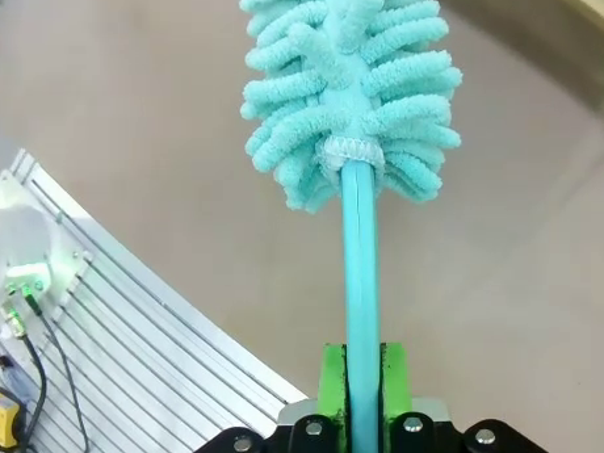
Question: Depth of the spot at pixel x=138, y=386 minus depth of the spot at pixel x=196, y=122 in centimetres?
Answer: 13.9 cm more distance.

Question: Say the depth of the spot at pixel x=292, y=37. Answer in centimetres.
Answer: Looks like 13.4 cm.

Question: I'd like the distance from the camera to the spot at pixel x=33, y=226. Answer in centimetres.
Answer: The camera is 66.6 cm from the spot at pixel x=33, y=226.

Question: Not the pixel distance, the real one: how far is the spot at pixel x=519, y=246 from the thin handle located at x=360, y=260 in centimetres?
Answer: I get 33.5 cm.

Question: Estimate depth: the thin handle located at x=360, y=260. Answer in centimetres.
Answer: It's 12.8 cm away.

